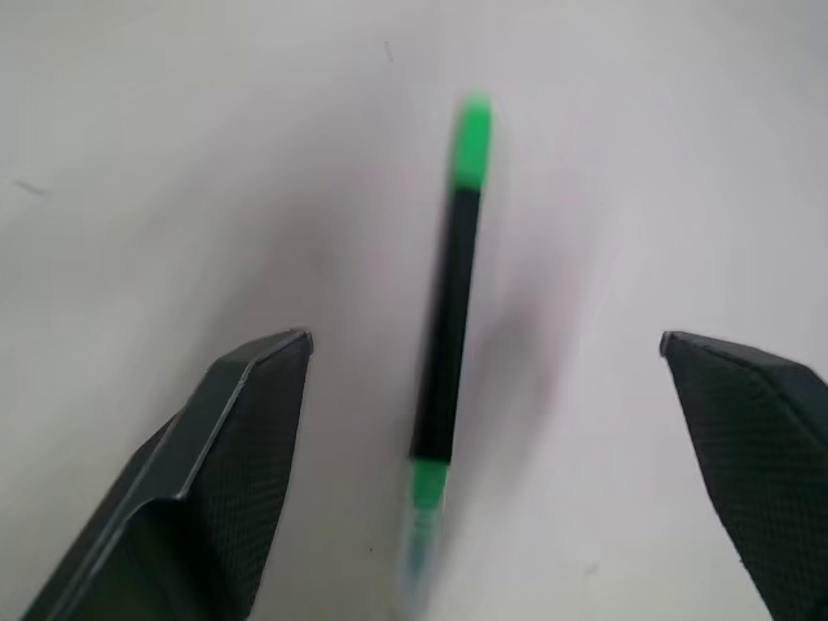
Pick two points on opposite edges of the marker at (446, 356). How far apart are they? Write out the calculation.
Real size ≈ 1.1 cm
Edges: (427, 354), (461, 359)
Apparent size = √((461 - 427)² + (359 - 354)²) = 34 px
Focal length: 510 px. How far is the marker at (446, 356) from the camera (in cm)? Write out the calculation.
Distance = focal length × real size / apparent size = 510 × 1.1 / 34 = 16.5 cm
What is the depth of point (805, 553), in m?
0.065
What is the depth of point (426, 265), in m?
0.168
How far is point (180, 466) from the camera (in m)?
0.059
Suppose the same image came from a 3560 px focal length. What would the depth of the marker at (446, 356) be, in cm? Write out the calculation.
Distance = focal length × real size / apparent size = 3560 × 1.1 / 34 = 115.2 cm
